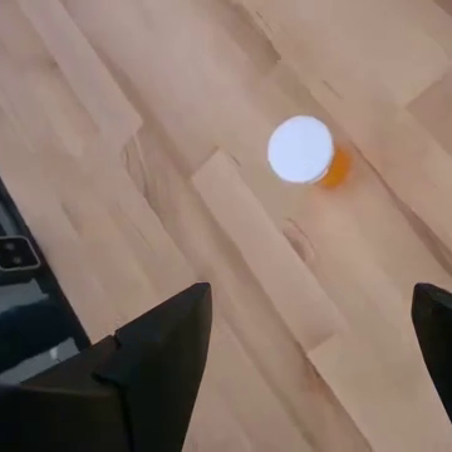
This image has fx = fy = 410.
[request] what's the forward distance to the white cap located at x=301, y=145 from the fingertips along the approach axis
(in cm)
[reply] Around 17.6 cm
